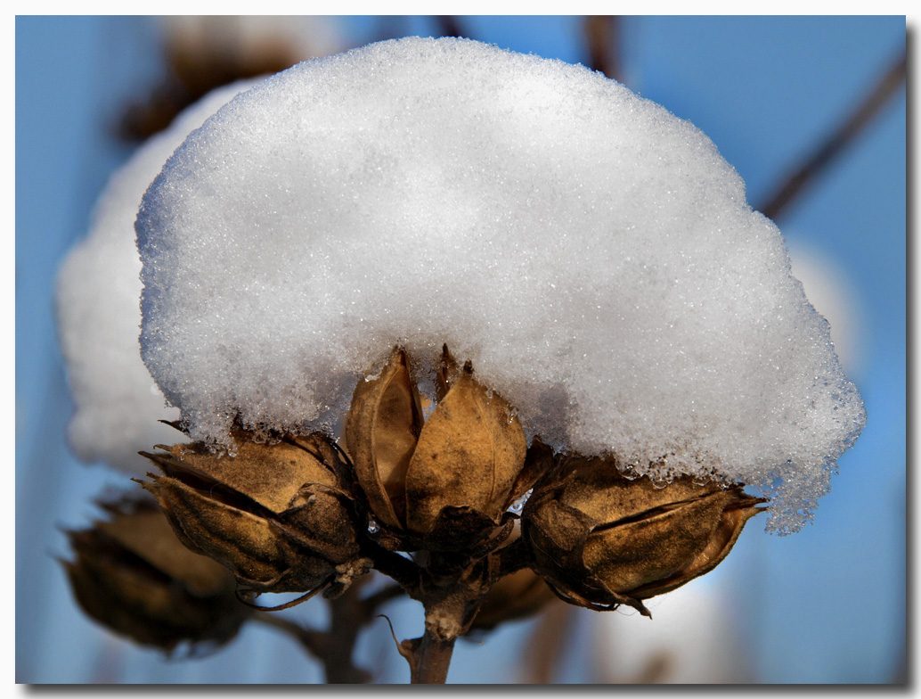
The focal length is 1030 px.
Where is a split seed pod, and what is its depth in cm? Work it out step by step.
Location: (629, 533)
Edges: (525, 537), (760, 511)
Size in pixels = √((760 − 525)² + (537 − 511)²) = 236 px
Physical size ≈ 2.3 cm
Distance from the camera = focal length × physical size ÷ size in pixels = 1030 × 2.3 ÷ 236 = 10.0 cm
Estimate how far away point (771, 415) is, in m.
0.10
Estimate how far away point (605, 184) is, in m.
0.10
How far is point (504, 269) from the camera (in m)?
0.10
